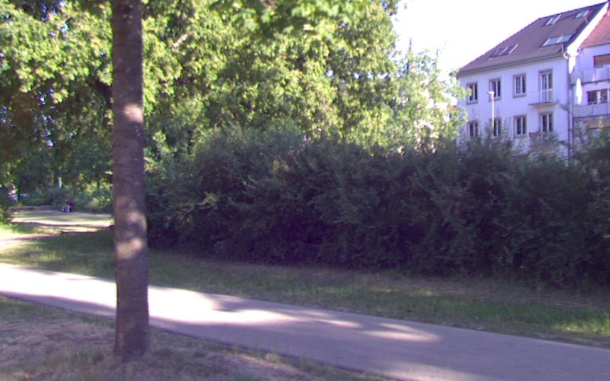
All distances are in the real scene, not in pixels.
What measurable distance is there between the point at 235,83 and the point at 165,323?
1060 cm

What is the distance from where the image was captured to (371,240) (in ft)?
34.6

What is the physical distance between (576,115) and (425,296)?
48.7 meters

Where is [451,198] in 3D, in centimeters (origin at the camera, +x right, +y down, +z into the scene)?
(197, 10, 939)

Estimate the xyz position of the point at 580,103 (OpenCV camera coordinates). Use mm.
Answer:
(21066, -6449, 53310)

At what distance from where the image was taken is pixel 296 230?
10995 millimetres

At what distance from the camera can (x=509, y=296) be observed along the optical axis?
9.05m

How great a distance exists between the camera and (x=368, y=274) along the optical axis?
10.2 meters

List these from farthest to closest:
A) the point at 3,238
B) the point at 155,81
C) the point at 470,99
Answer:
the point at 470,99 > the point at 3,238 > the point at 155,81

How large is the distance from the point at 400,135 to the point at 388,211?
5262 millimetres

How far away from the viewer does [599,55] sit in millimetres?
54072

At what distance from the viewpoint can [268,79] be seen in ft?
51.8

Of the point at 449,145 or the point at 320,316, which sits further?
the point at 449,145

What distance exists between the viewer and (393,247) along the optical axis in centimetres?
998

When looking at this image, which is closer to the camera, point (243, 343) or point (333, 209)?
point (243, 343)

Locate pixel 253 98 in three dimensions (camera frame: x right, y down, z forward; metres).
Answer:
(-0.45, -0.78, 6.24)

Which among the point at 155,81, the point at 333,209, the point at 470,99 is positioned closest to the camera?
the point at 333,209

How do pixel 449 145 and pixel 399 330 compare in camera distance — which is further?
pixel 449 145

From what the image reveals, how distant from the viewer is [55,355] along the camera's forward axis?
349 inches

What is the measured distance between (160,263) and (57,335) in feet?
13.7

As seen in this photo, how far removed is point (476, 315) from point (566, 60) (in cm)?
5136

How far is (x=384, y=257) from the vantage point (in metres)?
10.5

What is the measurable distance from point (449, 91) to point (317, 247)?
143 ft
